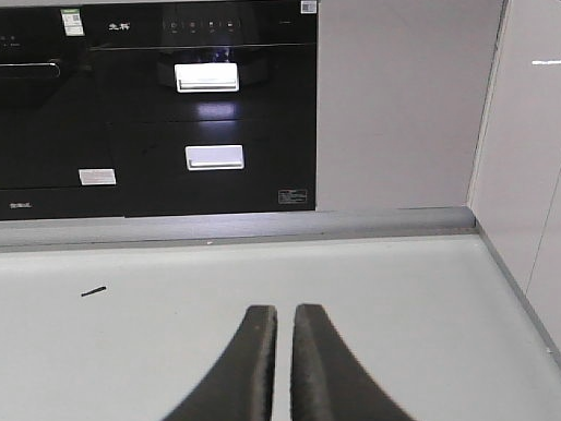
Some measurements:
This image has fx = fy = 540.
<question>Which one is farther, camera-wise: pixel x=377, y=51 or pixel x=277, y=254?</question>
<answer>I think pixel x=277, y=254.</answer>
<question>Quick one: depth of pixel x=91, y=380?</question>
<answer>About 125cm from the camera.</answer>
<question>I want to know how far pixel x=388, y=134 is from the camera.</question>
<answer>153cm, roughly.</answer>
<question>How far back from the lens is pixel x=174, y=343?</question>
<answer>Roughly 134cm from the viewpoint.</answer>
